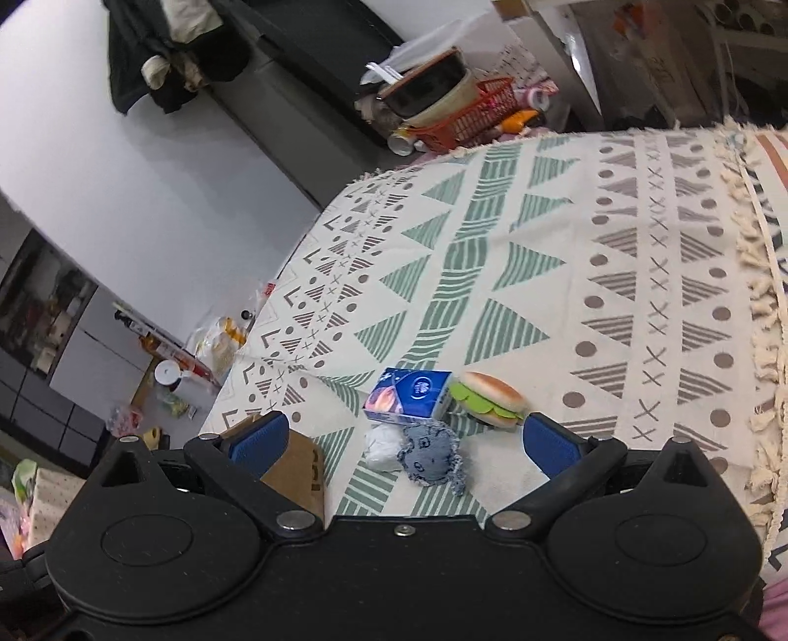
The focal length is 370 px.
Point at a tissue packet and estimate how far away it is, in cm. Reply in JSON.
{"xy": [406, 397], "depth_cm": 31.1}
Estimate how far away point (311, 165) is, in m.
1.498
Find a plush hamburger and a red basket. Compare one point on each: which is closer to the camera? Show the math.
Plush hamburger: at (485, 397), depth ~ 25.4 cm
Red basket: at (496, 103), depth ~ 54.1 cm
Depths: 25.4 < 54.1
Closer to the camera: plush hamburger
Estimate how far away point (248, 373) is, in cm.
56.5
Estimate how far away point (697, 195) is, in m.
0.274
